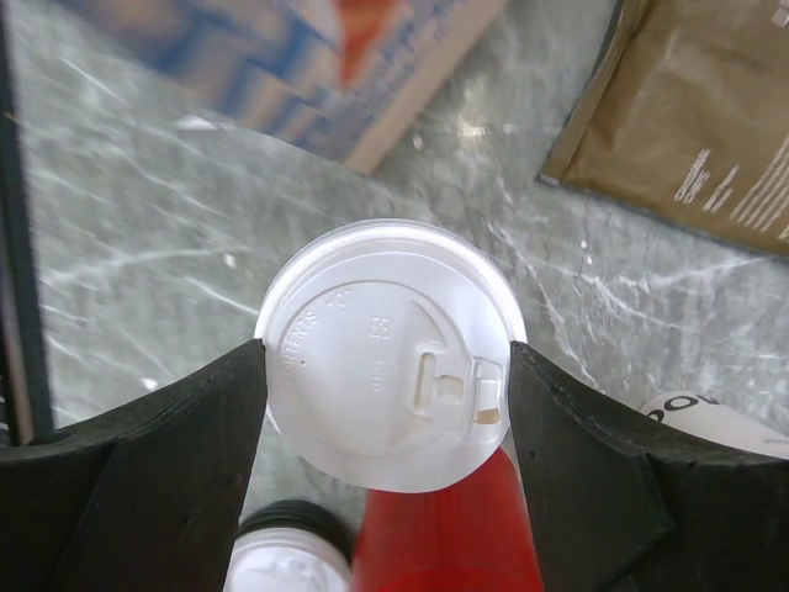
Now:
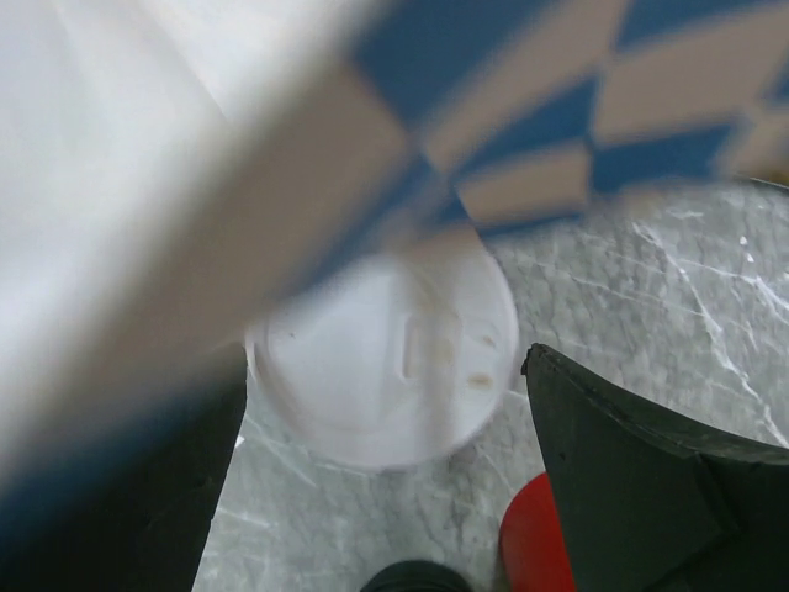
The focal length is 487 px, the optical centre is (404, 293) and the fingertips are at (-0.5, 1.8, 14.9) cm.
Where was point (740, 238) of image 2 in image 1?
[581, 242]
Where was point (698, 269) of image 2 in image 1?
[544, 267]
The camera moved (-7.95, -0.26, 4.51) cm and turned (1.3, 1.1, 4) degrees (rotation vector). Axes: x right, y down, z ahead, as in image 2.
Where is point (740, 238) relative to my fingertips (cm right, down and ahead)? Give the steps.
Same point in image 1: (581, 242)
Lens distortion: small
Without the rotation = (581, 242) rotated by (-1.3, -1.1, -4) degrees = (567, 242)
Shift in x = 567 - 740 = -173 px
Pixels from centre = 567 - 404 = 163 px
Depth = (focal length * move right - pixels from centre * move ahead) / shift = (487 * (-7.95) - 163 * 4.51) / (-173) = (-3871.65 - 735.13) / (-173) = -4606.78 / (-173) = 26.6 cm
Right of the camera ≈ 18.6 cm
Down from the camera ≈ -3.0 cm
Offset = (right, down, depth) - fingertips = (18.6, -3.0, 26.6) - (-0.5, 1.8, 14.9) = (19.1, -4.8, 11.7) cm
If I closed now, would that point be between the fingertips? no
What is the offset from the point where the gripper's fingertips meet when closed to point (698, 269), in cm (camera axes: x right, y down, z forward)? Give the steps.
Same point in image 1: (544, 267)
Lens distortion: small
Without the rotation = (544, 267) rotated by (-1.3, -1.1, -4) degrees = (532, 269)
Shift in x = 532 - 698 = -166 px
Pixels from centre = 532 - 404 = 128 px
Depth = (focal length * move right - pixels from centre * move ahead) / shift = (487 * (-7.95) - 128 * 4.51) / (-166) = (-3871.65 - 577.28) / (-166) = -4448.93 / (-166) = 26.8 cm
Right of the camera ≈ 16.4 cm
Down from the camera ≈ -1.3 cm
Offset = (right, down, depth) - fingertips = (16.4, -1.3, 26.8) - (-0.5, 1.8, 14.9) = (16.9, -3.1, 11.9) cm
If I closed now, would that point be between the fingertips? no
